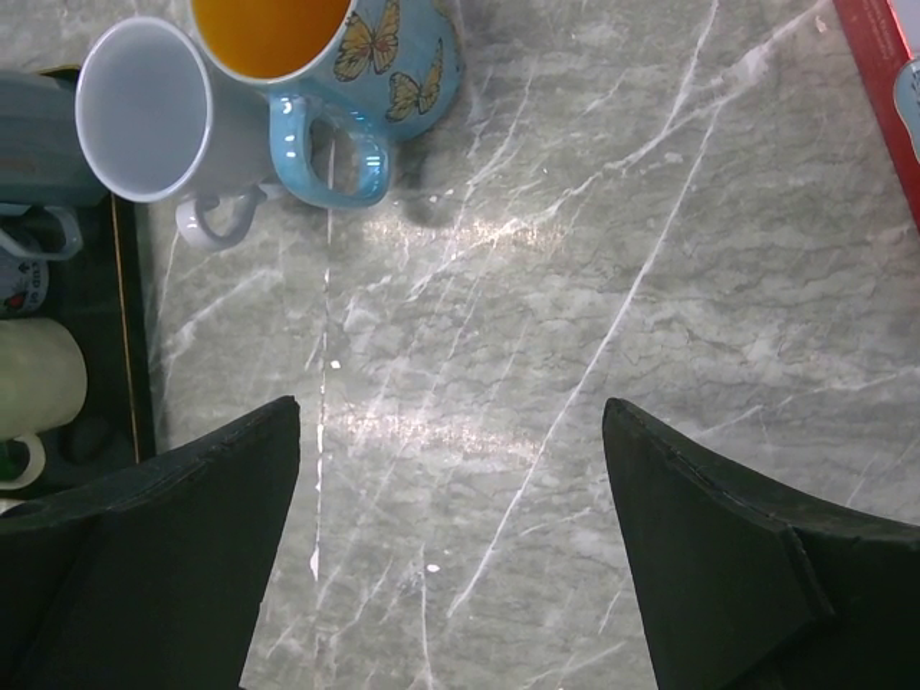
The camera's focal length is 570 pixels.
If the mug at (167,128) were pushed directly toward the centre of the photo, which way would it move in the image, right or left?
Options: left | right
Answer:
right
Which side of the mug do I put my fingers on to slide it closer to the gripper, right or left, in the camera view?
Options: left | right
Answer:
left
